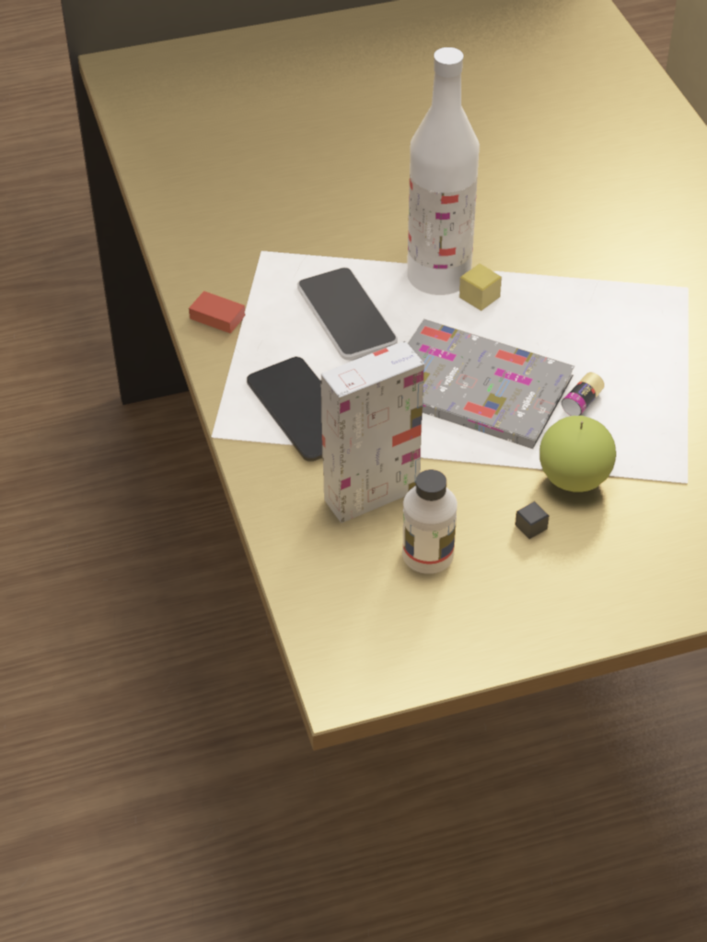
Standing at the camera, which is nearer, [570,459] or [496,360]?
[570,459]

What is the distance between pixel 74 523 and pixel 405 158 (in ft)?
2.775

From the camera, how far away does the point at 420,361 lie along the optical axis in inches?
63.79

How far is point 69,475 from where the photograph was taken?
269.0cm

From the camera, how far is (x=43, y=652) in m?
2.452

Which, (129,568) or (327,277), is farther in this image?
(129,568)

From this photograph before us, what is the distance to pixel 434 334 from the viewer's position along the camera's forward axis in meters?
1.892

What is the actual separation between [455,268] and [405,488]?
0.324 meters

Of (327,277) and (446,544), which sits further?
(327,277)

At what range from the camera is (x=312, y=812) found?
2.269 meters

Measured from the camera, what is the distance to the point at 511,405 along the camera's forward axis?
1.815m

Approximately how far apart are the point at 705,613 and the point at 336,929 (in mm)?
772

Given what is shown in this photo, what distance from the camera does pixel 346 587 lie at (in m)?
1.667

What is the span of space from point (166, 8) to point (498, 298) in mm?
692

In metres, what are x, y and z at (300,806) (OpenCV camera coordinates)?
(-0.072, 0.455, 2.275)

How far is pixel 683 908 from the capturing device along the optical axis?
2.170 metres

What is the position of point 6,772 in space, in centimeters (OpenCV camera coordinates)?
(-47.8, 41.6, 231.4)
